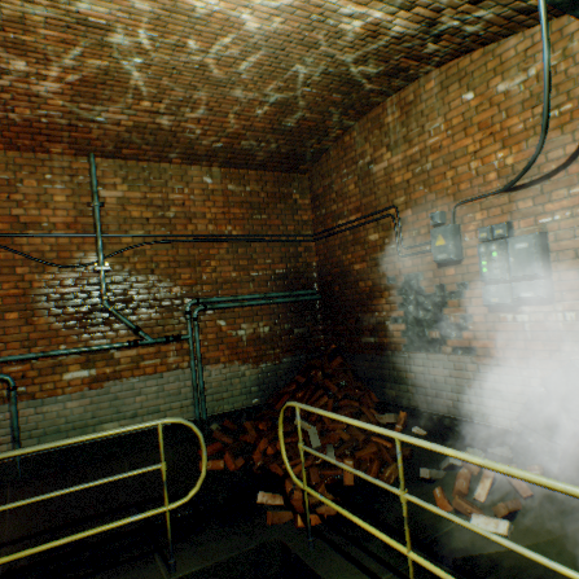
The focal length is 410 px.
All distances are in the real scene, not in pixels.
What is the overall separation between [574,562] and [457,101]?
171 inches

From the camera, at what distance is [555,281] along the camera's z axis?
3880 millimetres

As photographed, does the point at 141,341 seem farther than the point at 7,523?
Yes

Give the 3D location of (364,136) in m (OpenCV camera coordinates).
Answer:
(1.06, -2.17, 5.95)

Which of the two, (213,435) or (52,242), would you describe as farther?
(213,435)

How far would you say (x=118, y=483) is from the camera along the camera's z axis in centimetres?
490

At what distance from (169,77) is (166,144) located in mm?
1304

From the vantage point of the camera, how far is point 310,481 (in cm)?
485

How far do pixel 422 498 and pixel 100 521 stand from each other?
336 cm

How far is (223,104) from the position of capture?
201 inches

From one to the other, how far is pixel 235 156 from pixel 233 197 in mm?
633

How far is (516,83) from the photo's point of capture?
4.08 metres

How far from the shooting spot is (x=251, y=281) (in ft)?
21.7

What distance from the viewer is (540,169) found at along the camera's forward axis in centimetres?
393

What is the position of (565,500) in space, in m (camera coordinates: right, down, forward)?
(2.32, 1.78, 3.52)

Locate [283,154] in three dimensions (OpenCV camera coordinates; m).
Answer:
(-0.11, -2.11, 6.54)

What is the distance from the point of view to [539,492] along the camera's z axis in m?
3.70

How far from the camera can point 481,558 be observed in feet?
10.5

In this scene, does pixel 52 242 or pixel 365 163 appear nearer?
pixel 52 242

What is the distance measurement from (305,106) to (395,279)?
2556 mm

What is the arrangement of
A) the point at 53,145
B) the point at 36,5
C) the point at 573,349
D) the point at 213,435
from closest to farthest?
the point at 36,5 → the point at 573,349 → the point at 53,145 → the point at 213,435

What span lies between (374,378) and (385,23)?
437 cm

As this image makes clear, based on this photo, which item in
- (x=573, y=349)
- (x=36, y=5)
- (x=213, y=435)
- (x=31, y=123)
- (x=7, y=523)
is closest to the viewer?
(x=36, y=5)
